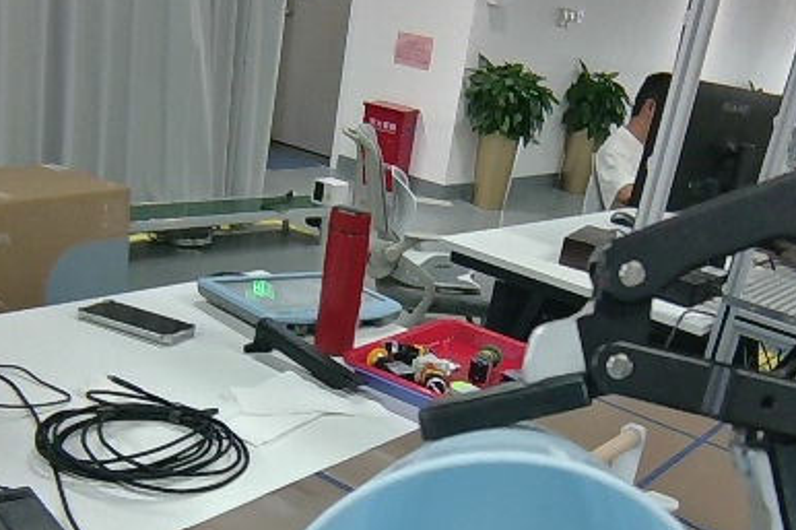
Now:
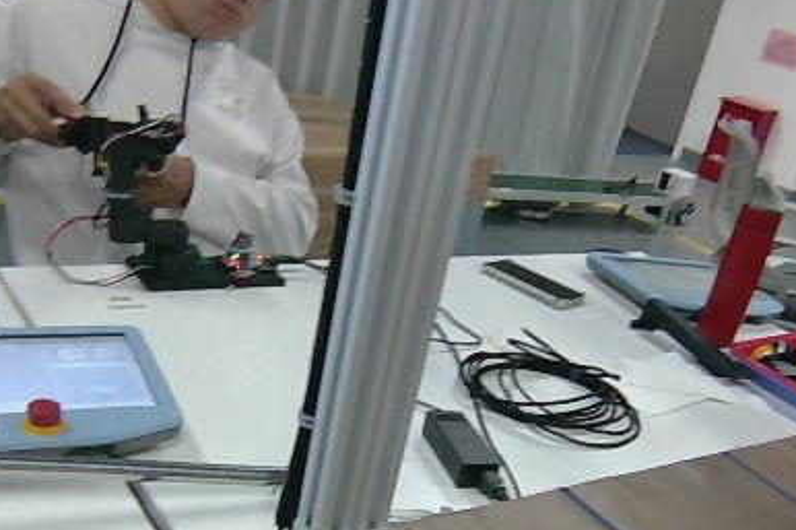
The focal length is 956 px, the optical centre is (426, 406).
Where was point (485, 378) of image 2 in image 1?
[66, 440]
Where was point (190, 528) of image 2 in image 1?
out of view
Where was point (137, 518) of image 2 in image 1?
out of view
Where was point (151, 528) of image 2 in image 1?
out of view
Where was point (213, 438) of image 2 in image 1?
out of view
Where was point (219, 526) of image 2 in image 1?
out of view
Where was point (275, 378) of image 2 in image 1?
out of view
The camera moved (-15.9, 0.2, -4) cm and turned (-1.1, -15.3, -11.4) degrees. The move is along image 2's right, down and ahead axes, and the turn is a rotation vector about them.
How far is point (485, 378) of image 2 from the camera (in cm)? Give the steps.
Match in image 1: (66, 440)
Lens distortion: small
With the camera's turn undone = (66, 440) rotated by (1.1, 15.3, 11.4) degrees = (337, 377)
Shift in x = 337 - 485 = -148 px
Pixels from centre = 337 - 426 = -89 px
Depth = (focal length × move right - pixels from centre × move ahead) / shift = (956 × (-15.9) - (-89) × (-4)) / (-148) = (-15200.4 - 356) / (-148) = -15556.4 / (-148) = 105.1 cm
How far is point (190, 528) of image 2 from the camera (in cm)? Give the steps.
Match in image 1: out of view, so can't triangulate
Depth ≈ 71.7 cm
